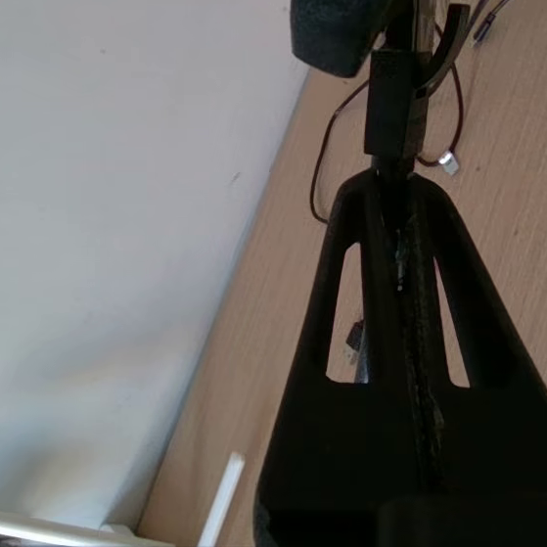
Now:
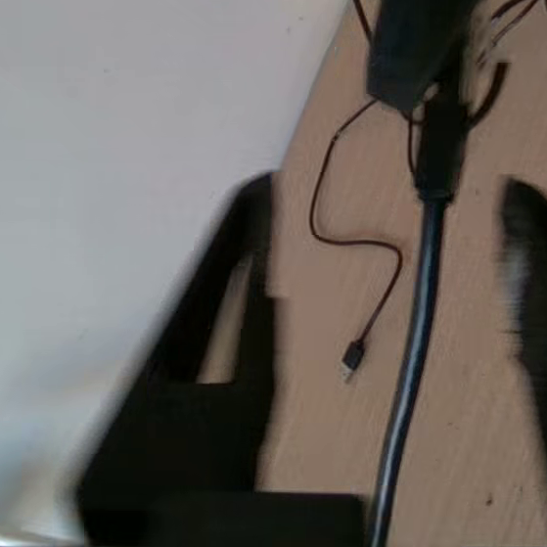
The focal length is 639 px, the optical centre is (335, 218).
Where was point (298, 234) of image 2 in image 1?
[300, 215]
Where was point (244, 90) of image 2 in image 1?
[240, 71]
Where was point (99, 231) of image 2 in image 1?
[98, 218]
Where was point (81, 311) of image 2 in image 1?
[84, 299]
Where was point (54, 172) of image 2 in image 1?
[50, 160]
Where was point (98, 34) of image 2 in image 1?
[89, 18]
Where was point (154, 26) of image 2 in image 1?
[146, 9]
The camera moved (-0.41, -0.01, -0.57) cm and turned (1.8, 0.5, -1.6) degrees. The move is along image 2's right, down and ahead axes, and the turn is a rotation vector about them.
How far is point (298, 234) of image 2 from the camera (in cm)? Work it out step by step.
Match in image 1: (300, 215)
Lens distortion: small
With the camera's turn undone = (300, 215) rotated by (-1.8, -0.5, 1.6) degrees = (294, 234)
Parallax in x = 294 - 298 = -4 px, too small to triangulate
Depth by eye ≈ 56.3 cm
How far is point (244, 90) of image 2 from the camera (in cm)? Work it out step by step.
Match in image 1: (240, 71)
Lens distortion: small
With the camera's turn undone = (240, 71) rotated by (-1.8, -0.5, 1.6) degrees = (239, 89)
Parallax in x = 239 - 244 = -5 px, too small to triangulate
Depth by eye ≈ 58.0 cm
